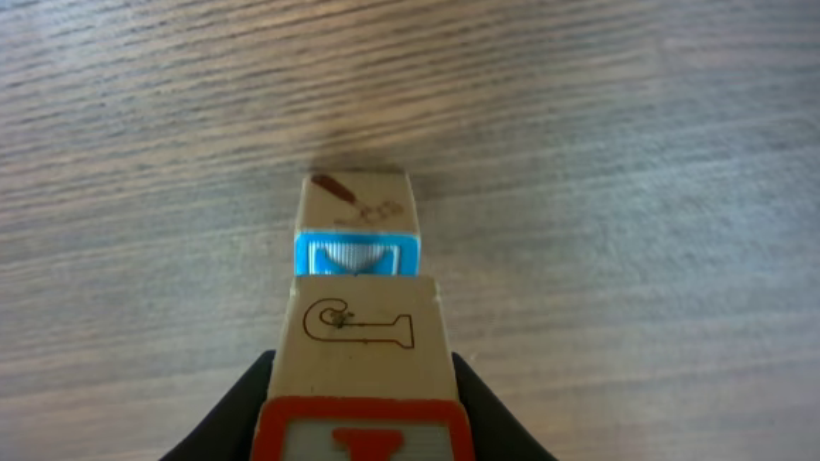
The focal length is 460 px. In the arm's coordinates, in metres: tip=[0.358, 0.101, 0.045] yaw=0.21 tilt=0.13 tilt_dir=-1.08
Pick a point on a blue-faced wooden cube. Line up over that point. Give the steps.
Blue-faced wooden cube: at (356, 229)
Going straight down, the gripper lands at: (357, 225)
Offset right in the image ≈ -0.001 m
Offset up in the image ≈ 0.018 m
Image right, in the arm's axes = (cos(yaw), sin(yaw)) = (cos(0.21), sin(0.21)) = (0.978, 0.208)
Image up, in the arm's axes = (-sin(yaw), cos(yaw)) = (-0.208, 0.978)
Move = offset right × image right + offset up × image up = -0.001 × (0.978, 0.208) + 0.018 × (-0.208, 0.978) = (-0.005, 0.017) m
Target = tip + move = (0.358, 0.101) + (-0.005, 0.017) = (0.353, 0.118) m
Length of the move = √((-0.005)² + 0.017²) = 0.018 m
Lined up already (within 0.02 m)? 0.018 < 0.02, so yes
